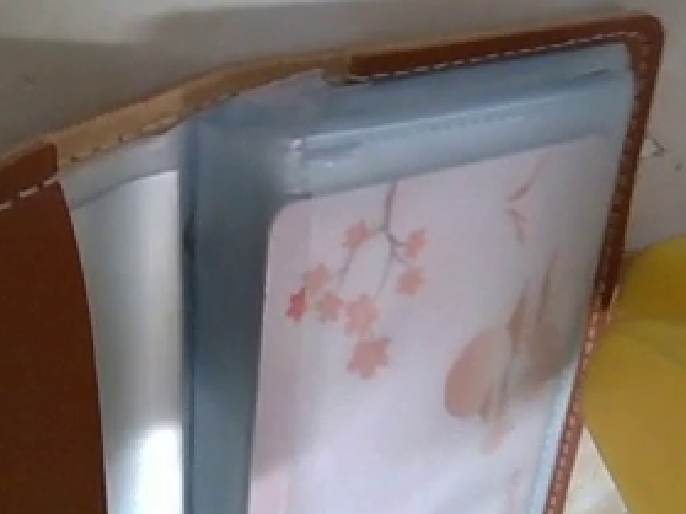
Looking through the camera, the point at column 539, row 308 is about 13.3 cm away.
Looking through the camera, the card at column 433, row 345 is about 11.7 cm away.
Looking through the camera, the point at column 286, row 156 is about 8.9 cm away.
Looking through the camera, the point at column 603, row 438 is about 13.9 cm away.
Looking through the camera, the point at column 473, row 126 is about 10.8 cm away.
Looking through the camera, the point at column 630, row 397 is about 13.3 cm away.
